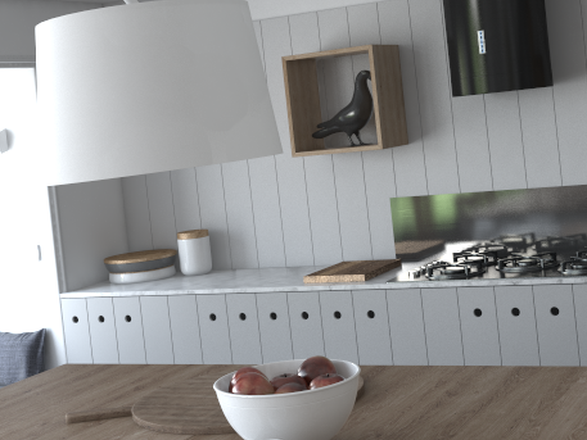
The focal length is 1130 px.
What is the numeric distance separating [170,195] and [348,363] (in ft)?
11.0

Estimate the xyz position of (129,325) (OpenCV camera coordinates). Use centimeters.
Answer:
(-75, 48, 526)

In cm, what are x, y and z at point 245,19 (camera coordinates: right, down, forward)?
(-9, -36, 204)

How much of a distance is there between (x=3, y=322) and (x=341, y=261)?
1.69 m

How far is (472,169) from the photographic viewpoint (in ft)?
16.4

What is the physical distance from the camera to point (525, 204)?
489cm

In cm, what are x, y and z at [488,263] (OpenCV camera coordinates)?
(82, 18, 479)

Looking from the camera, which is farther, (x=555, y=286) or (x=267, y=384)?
(x=555, y=286)

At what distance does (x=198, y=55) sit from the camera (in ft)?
6.32

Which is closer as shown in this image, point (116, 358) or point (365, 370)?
point (365, 370)

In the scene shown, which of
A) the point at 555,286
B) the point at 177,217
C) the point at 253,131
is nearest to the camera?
the point at 253,131

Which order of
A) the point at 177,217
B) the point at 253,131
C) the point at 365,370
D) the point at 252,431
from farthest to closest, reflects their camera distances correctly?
the point at 177,217 → the point at 365,370 → the point at 252,431 → the point at 253,131

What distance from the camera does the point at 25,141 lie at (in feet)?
17.8

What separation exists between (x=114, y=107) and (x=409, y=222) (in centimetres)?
336

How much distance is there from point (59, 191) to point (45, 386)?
2177mm

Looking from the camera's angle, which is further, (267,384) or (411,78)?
(411,78)

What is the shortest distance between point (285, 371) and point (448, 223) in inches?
102

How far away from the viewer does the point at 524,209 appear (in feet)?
16.1

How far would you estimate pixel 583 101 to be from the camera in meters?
4.71

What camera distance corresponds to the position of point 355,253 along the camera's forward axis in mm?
5306

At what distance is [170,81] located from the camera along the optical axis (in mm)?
1905

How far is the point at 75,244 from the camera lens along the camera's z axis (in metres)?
5.54

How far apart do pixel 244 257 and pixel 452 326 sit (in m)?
1.41
